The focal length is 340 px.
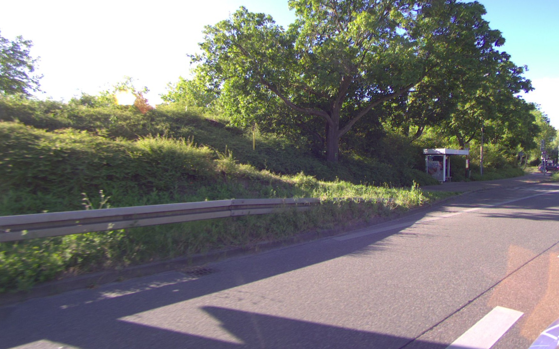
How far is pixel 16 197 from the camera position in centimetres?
591

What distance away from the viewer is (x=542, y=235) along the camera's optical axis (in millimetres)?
7222

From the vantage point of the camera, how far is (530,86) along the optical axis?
94.5 feet

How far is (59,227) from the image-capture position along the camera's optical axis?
14.9 feet

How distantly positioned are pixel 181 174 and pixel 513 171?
38.4 meters

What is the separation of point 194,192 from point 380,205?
5.44 meters

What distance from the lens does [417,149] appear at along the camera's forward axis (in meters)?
24.7

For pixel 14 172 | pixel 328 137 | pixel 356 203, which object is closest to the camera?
pixel 14 172

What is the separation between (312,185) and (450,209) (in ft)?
16.9

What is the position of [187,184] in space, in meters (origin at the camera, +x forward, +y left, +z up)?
(7.89, 2.15, -0.23)

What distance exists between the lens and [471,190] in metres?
18.7

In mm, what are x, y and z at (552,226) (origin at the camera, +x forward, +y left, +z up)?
(8157, -6657, -1233)

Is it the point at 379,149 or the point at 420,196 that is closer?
the point at 420,196

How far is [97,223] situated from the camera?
483cm

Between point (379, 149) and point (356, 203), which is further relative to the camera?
point (379, 149)

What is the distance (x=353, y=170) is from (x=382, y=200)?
282 inches

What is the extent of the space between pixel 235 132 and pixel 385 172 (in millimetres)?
8647

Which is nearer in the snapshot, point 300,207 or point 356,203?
point 300,207

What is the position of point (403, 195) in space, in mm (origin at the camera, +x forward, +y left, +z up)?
(10760, -3991, -654)

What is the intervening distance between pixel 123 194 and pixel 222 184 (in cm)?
228

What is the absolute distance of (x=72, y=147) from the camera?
661 cm

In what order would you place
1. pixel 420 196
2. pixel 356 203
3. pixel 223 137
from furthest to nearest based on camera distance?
pixel 223 137 > pixel 420 196 > pixel 356 203

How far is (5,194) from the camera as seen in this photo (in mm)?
5820
